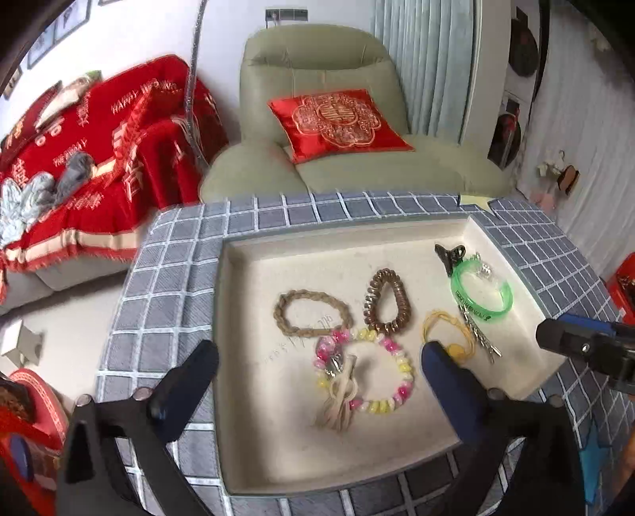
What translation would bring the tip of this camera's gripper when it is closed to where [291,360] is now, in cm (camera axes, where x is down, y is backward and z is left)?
(3.1, -4.2, 2.1)

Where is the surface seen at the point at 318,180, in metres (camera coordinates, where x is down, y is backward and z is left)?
(-0.230, -0.591, 0.006)

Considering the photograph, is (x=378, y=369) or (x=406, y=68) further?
(x=406, y=68)

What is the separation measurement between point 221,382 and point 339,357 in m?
0.08

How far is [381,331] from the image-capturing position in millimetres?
178

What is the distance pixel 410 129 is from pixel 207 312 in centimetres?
128.1

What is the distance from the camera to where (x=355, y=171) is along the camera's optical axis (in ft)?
2.01

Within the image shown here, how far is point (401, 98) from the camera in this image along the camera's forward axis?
95.7 cm

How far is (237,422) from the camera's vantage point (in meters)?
0.14

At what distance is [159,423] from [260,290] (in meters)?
0.17

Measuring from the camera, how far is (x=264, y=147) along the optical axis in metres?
0.69

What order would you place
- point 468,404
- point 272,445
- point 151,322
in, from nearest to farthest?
1. point 468,404
2. point 272,445
3. point 151,322

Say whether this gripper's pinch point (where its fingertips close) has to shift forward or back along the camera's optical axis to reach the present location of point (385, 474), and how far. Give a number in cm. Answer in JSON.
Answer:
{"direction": "back", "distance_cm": 3.6}

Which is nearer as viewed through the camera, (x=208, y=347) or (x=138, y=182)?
(x=208, y=347)

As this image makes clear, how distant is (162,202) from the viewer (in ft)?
2.00

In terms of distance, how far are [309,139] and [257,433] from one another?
75.9 centimetres

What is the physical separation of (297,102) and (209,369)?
36.67 inches

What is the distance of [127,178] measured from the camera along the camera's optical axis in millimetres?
521

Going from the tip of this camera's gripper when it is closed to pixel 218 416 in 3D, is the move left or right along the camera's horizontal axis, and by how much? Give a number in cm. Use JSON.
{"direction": "left", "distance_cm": 5.9}

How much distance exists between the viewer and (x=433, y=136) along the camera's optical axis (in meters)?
0.95

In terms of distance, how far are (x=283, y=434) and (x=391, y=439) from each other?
0.237 ft

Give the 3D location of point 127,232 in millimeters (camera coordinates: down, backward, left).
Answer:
(-131, -618, 637)

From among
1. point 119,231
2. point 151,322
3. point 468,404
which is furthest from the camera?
point 119,231

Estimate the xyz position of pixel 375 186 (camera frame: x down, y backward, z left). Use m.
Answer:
(-0.208, -0.566, -0.135)

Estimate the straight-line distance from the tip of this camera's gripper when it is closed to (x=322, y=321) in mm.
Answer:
66

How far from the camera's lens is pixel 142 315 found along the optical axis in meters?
0.19

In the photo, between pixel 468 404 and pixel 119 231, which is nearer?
pixel 468 404
